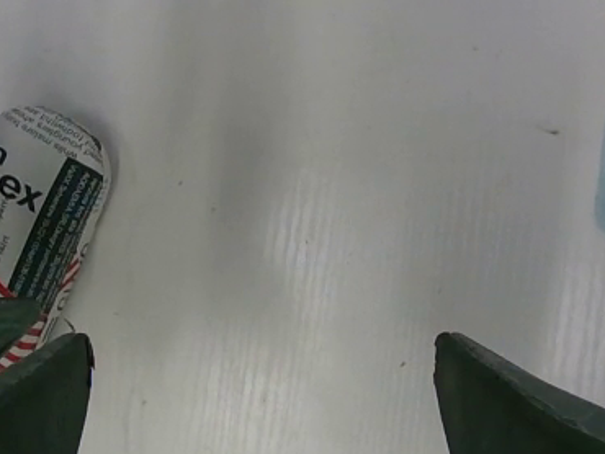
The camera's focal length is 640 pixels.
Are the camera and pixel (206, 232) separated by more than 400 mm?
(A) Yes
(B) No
B
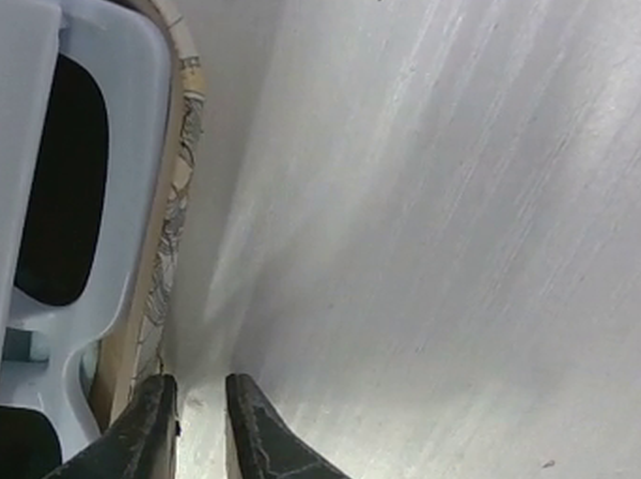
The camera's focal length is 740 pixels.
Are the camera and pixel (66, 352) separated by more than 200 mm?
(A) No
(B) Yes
A
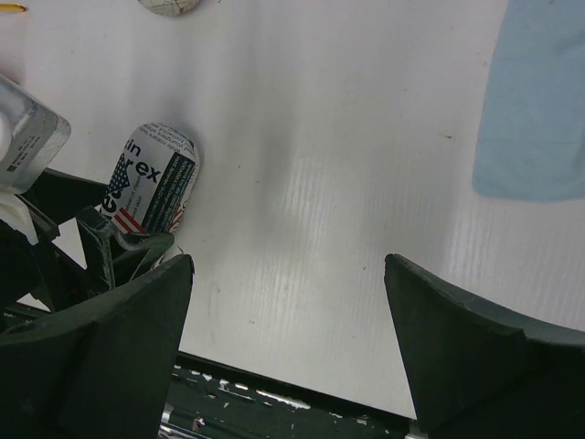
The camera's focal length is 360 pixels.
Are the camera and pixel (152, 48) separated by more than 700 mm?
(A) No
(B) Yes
A
